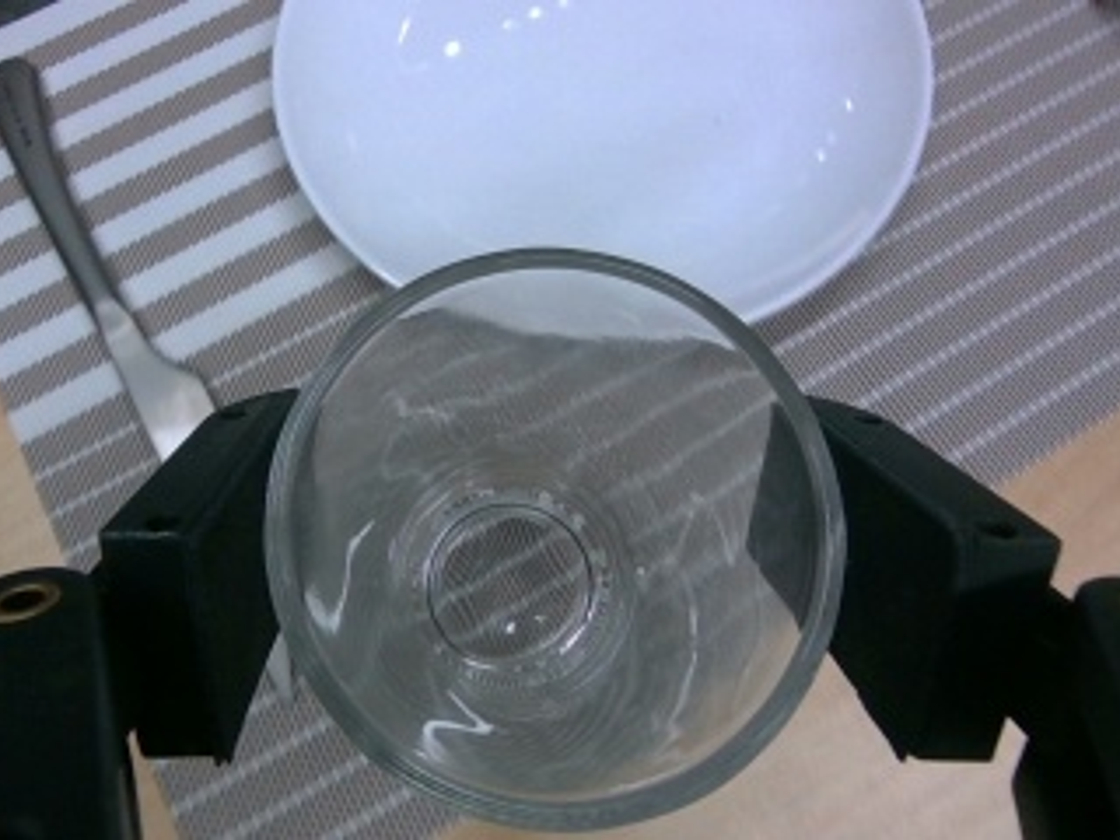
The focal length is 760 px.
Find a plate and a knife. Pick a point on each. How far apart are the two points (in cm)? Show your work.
Plate: pixel (684, 134), depth ≈ 23.8 cm
Knife: pixel (166, 390), depth ≈ 22.4 cm
Difference in the image plane ≈ 17.7 cm
Depth difference = 23.8 - 22.4 = 1.4 cm
Total distance = √(difference in the image plane² + depth difference²) = √(17.7² + 1.4²) = 17.8 cm
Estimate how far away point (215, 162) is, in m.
0.247
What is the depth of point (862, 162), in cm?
22.4
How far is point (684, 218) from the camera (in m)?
0.230
